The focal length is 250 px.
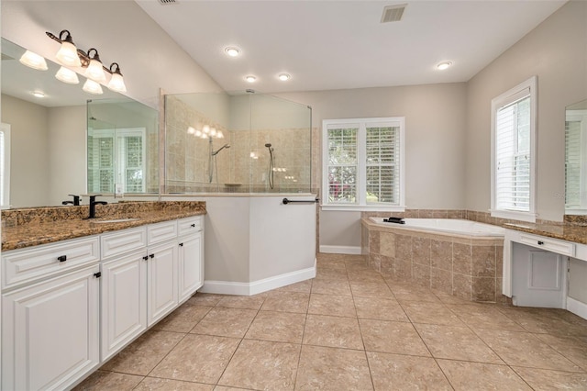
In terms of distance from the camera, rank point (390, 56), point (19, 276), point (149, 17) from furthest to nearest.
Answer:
point (390, 56) > point (149, 17) > point (19, 276)

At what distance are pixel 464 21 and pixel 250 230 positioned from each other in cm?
310

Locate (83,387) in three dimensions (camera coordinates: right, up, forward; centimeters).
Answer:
(-116, -106, 135)

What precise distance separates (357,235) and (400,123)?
2019mm

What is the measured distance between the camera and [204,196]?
2564 millimetres

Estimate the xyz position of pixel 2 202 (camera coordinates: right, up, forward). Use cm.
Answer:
(-160, -4, 135)

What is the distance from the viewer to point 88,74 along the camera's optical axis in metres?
1.87

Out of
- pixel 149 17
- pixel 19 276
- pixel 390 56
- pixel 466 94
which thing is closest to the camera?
pixel 19 276

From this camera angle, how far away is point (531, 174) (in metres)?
2.69

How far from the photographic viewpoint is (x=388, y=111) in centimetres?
413

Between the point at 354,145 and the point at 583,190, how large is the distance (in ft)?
8.88

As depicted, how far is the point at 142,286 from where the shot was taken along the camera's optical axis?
1.67 m

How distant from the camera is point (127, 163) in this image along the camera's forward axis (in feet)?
7.51

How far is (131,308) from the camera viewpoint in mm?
1577

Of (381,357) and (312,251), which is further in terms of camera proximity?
(312,251)

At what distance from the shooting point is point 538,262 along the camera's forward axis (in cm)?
230

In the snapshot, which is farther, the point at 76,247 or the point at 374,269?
the point at 374,269

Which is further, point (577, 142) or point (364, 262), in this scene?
point (364, 262)

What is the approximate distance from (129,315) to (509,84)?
452 cm

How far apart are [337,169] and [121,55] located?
10.6ft

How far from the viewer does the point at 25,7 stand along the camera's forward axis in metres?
1.52

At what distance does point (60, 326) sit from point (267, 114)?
290cm

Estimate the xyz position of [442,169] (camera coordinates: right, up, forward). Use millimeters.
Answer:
(2453, 430, 4035)
